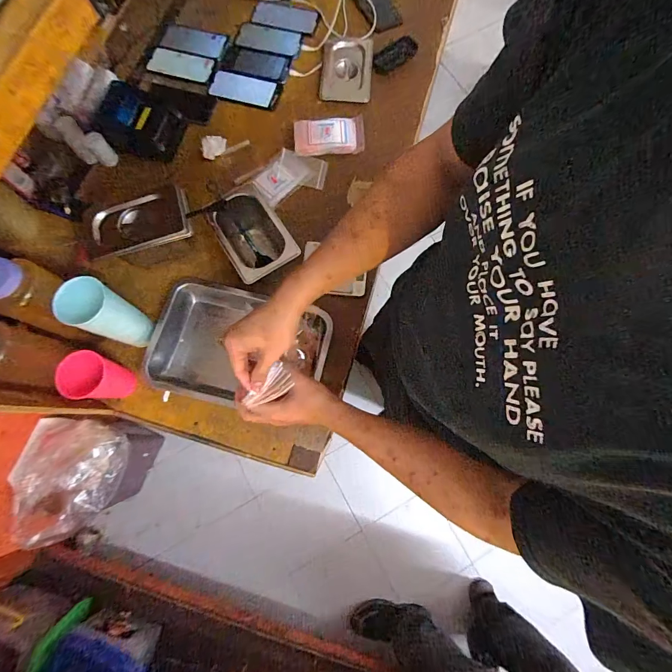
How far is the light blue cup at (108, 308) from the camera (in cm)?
58.2
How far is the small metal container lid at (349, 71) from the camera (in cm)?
81.6
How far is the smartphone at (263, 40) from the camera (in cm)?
85.0
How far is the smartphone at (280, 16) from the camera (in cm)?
87.5
